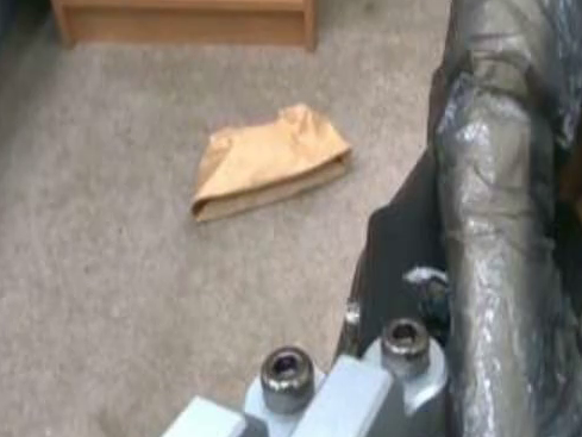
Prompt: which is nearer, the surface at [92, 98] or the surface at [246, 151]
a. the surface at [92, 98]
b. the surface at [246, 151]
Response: b. the surface at [246, 151]

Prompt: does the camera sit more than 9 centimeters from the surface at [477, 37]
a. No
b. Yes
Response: b. Yes

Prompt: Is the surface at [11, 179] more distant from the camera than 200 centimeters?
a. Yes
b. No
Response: b. No

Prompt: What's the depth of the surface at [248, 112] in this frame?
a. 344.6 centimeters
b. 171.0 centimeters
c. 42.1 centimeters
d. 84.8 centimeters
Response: d. 84.8 centimeters

